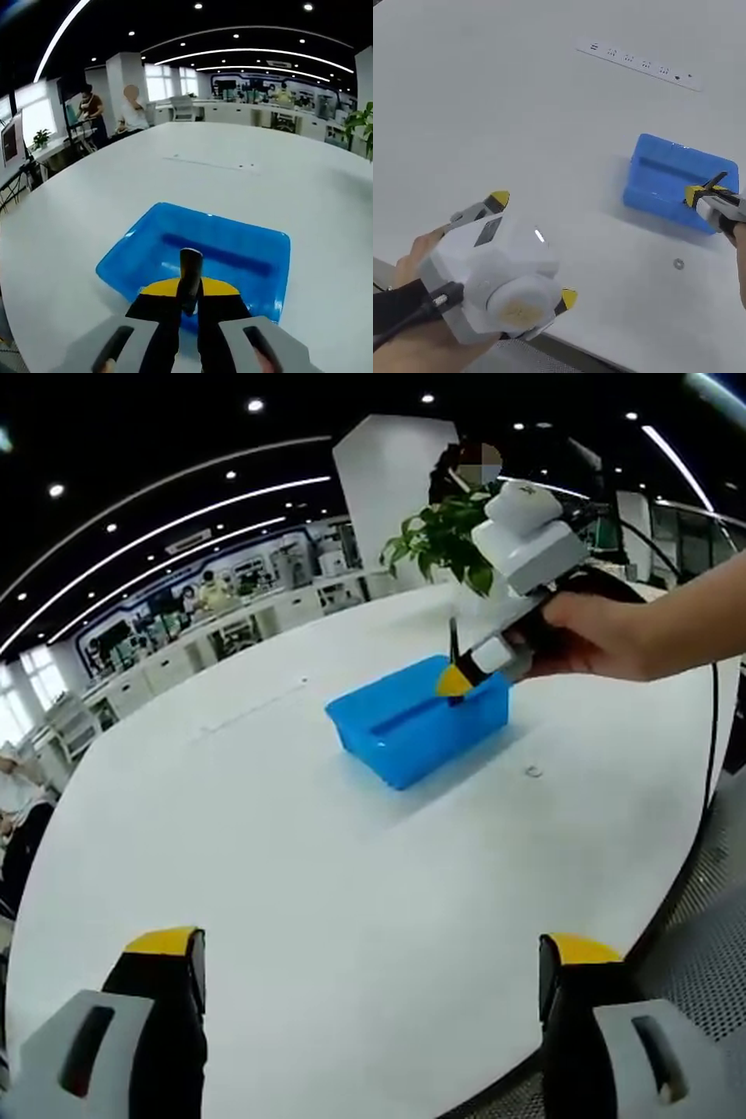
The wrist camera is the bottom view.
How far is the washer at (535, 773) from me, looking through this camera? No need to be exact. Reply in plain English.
In this image, the depth of the washer at (535, 773) is roughly 0.27 m.
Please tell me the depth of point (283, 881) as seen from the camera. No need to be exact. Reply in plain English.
The distance between the camera and point (283, 881) comes out to 0.24 m.
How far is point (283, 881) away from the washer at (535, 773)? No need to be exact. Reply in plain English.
The actual distance between point (283, 881) and the washer at (535, 773) is close to 0.24 m.
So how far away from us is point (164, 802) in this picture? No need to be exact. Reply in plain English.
From where the picture was taken, point (164, 802) is about 0.38 m away.
